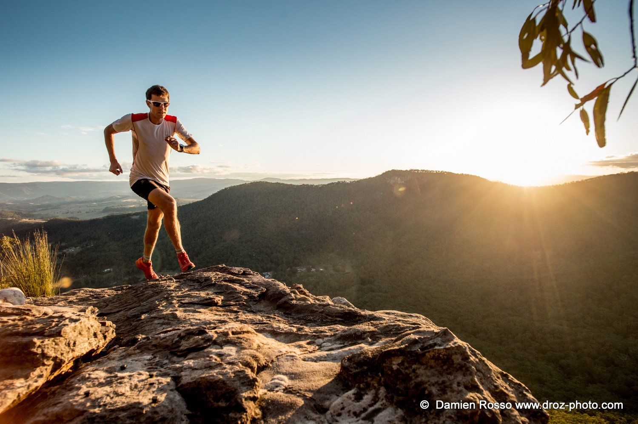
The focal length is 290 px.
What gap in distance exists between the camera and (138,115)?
3.96 metres

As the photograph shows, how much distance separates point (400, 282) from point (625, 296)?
48.5ft

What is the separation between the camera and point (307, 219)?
3788cm

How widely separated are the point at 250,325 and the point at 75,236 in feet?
160

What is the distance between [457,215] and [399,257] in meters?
10.9

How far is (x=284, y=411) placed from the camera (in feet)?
6.03

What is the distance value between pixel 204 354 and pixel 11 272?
4.59 m

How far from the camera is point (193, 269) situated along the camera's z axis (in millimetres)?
5266

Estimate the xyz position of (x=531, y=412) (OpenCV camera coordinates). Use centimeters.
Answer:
(144, 136, 196)

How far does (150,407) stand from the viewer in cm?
164

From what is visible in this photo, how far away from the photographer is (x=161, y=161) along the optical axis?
13.5 ft

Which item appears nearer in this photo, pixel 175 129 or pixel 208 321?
pixel 208 321

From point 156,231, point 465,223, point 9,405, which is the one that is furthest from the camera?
point 465,223

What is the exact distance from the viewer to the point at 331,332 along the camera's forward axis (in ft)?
10.2

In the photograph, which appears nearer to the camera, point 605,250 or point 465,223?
point 605,250

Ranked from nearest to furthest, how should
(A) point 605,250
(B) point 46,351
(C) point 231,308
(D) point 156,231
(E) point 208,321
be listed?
(B) point 46,351
(E) point 208,321
(C) point 231,308
(D) point 156,231
(A) point 605,250

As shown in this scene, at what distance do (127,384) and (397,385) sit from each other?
1.74 meters

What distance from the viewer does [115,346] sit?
248 cm

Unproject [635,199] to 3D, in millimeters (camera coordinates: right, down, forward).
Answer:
(32060, -1272, 29328)

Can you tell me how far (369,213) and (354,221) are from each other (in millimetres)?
2730

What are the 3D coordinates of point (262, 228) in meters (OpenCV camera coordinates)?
(-7.05, 2.05, 36.19)

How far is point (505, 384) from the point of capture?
216cm

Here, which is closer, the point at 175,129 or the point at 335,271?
the point at 175,129
